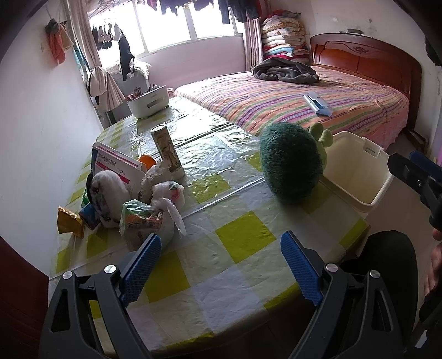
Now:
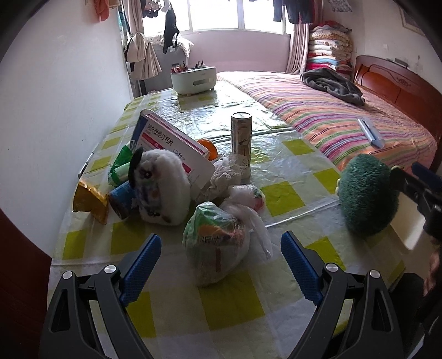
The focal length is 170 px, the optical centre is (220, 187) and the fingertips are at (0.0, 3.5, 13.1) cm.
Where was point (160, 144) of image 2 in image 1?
[108, 166]
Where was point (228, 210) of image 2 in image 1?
[152, 204]
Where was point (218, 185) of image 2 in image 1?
[146, 187]
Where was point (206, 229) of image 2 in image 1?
[129, 218]
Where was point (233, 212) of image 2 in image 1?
[155, 204]
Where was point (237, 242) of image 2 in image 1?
[155, 225]
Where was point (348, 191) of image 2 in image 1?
[261, 163]
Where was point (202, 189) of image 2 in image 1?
[138, 193]
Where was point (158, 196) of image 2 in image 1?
[105, 204]
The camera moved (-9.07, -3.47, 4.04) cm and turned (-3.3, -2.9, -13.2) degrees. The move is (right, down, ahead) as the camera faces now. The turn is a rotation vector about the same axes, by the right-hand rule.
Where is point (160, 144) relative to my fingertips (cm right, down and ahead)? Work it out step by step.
In image 1: (108, 166)
Lens distortion: too large to triangulate
Depth by eye ≈ 22.4 cm
Right of the camera ≈ -8.5 cm
Down from the camera ≈ -6.2 cm
Offset = (right, down, depth) - fingertips = (-8.5, -6.2, 22.4) - (0.0, 3.5, 13.1) = (-8.5, -9.7, 9.3) cm
Between the fingers? no
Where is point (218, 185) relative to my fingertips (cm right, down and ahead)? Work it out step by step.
In image 1: (146, 187)
Lens distortion: too large to triangulate
Depth by eye ≈ 19.7 cm
Right of the camera = (x - centre x) × depth / focal length = (218 - 220) × 19.7 / 170 = -0.2 cm
Down from the camera = (y - centre y) × depth / focal length = (185 - 187) × 19.7 / 170 = -0.2 cm
Offset = (right, down, depth) - fingertips = (-0.2, -0.2, 19.7) - (0.0, 3.5, 13.1) = (-0.2, -3.7, 6.6) cm
Between the fingers? no
